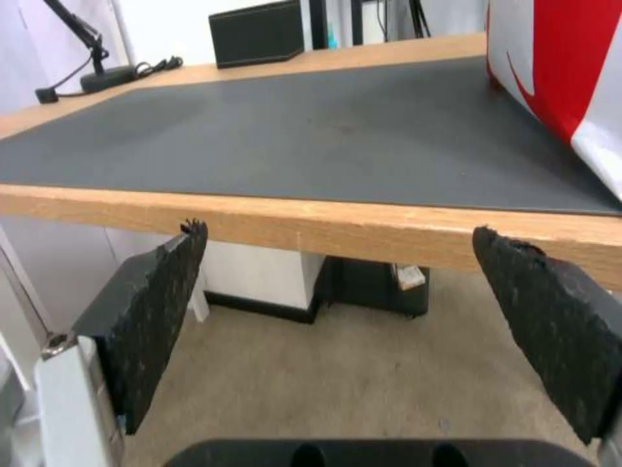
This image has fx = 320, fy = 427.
[request] the spot at column 304, row 258 further than 88 centimeters from cam
(Y/N)
[reply] Y
[request] Of the spot at column 370, row 392 and the spot at column 162, row 270, which lies nearer to the camera?
[reply] The spot at column 162, row 270
[request] Estimate how far from the lens the spot at column 257, row 293 is.
[reply] About 131.4 centimeters
[request] What's the z-distance of the spot at column 466, row 384 from the camera?
[reply] About 97.8 centimeters
[request] Now find how far the spot at column 162, row 270 is from the spot at column 257, row 293.
[reply] About 124.9 centimeters
[request] Please tell me the depth of the spot at column 457, row 21 as seen from the camera.
[reply] About 253.8 centimeters
[request] depth from camera for the spot at column 399, row 177
[reply] About 24.1 centimeters
[request] Tell me how far it is between the spot at column 304, row 258 and the spot at column 457, row 21.
[reply] About 226.1 centimeters
